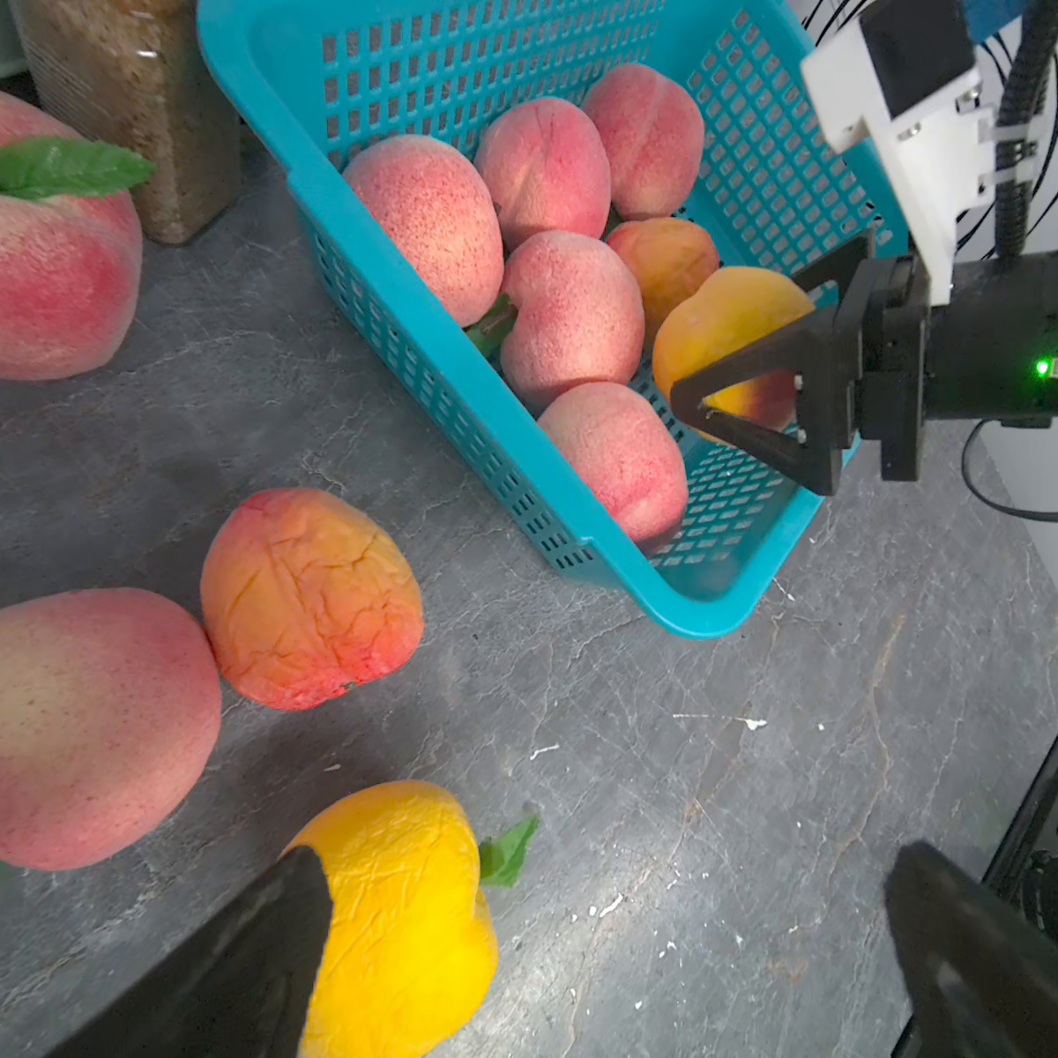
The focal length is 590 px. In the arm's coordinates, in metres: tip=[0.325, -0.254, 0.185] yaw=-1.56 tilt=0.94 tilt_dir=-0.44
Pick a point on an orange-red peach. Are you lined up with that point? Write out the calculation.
Orange-red peach: at (310, 599)
Spot straight below the gripper: (428, 819)
Gap right in the image ≈ -0.041 m
Gap up in the image ≈ 0.061 m
Image right, in the arm's axes = (cos(yaw), sin(yaw)) = (cos(-1.56), sin(-1.56)) = (0.011, -1.000)
Image up, in the arm's axes = (-sin(yaw), cos(yaw)) = (1.000, 0.011)
Move = gap right * image right + gap up * image up = -0.041 * (0.011, -1.000) + 0.061 * (1.000, 0.011) = (0.061, 0.042) m
Target = tip + move = (0.325, -0.254) + (0.061, 0.042) = (0.386, -0.212) m
Distance to move = sqrt(0.061^2 + 0.042^2) = 0.074 m
Lined up (within 0.02 m)? 0.074 >= 0.02, so no
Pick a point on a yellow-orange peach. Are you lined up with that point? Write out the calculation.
Yellow-orange peach: at (727, 310)
Spot straight below the gripper: (428, 819)
Gap right in the image ≈ 0.098 m
Gap up in the image ≈ 0.187 m
Image right, in the arm's axes = (cos(yaw), sin(yaw)) = (cos(-1.56), sin(-1.56)) = (0.011, -1.000)
Image up, in the arm's axes = (-sin(yaw), cos(yaw)) = (1.000, 0.011)
Move = gap right * image right + gap up * image up = 0.098 * (0.011, -1.000) + 0.187 * (1.000, 0.011) = (0.188, -0.096) m
Target = tip + move = (0.325, -0.254) + (0.188, -0.096) = (0.513, -0.350) m
Distance to move = sqrt(0.188^2 + (-0.096)^2) = 0.211 m
Lined up (within 0.02 m)? 0.211 >= 0.02, so no
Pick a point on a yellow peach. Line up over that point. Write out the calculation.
Yellow peach: at (408, 917)
Spot straight below the gripper: (428, 819)
Gap right in the image ≈ -0.003 m
Gap up in the image ≈ -0.024 m
Image right, in the arm's axes = (cos(yaw), sin(yaw)) = (cos(-1.56), sin(-1.56)) = (0.011, -1.000)
Image up, in the arm's axes = (-sin(yaw), cos(yaw)) = (1.000, 0.011)
Move = gap right * image right + gap up * image up = -0.003 * (0.011, -1.000) + (-0.024) * (1.000, 0.011) = (-0.024, 0.003) m
Target = tip + move = (0.325, -0.254) + (-0.024, 0.003) = (0.301, -0.251) m
Distance to move = sqrt((-0.024)^2 + 0.003^2) = 0.024 m
Lined up already (within 0.02 m)? 0.024 >= 0.02, so no
